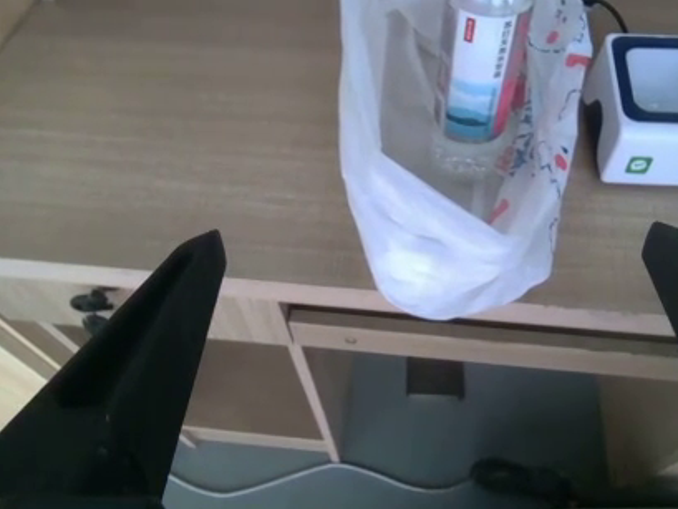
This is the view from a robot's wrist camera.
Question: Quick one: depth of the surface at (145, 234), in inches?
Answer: 16.5

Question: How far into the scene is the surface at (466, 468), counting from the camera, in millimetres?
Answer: 945

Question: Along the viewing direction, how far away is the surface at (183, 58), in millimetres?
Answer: 535

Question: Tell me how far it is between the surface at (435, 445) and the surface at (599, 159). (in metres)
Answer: 0.693

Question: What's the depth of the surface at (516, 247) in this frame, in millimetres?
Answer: 288

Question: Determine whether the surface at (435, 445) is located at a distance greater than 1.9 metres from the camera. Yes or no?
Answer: No.

